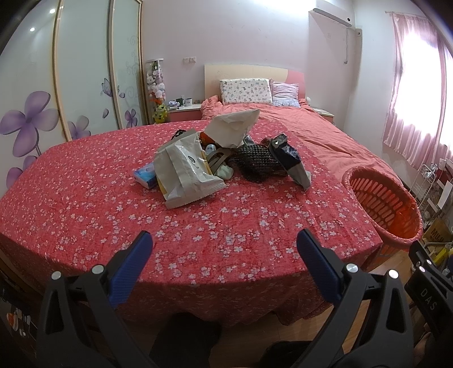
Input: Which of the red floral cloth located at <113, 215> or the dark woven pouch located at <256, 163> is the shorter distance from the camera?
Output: red floral cloth
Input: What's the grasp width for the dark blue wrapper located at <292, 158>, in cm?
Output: 3.6
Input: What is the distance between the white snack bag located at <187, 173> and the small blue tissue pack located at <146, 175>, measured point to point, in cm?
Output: 8.8
